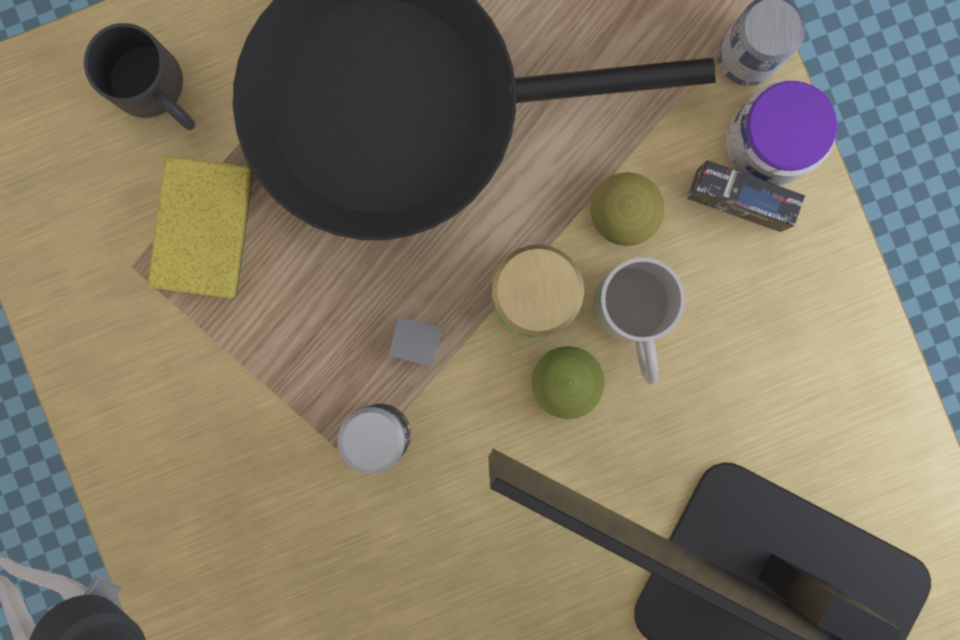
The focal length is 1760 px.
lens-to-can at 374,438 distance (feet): 5
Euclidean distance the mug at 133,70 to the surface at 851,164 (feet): 3
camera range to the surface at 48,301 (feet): 5
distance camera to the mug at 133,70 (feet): 5
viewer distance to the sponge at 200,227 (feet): 5
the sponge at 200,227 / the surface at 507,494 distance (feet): 2
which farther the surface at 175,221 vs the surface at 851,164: surface at 851,164
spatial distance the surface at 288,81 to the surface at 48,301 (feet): 1
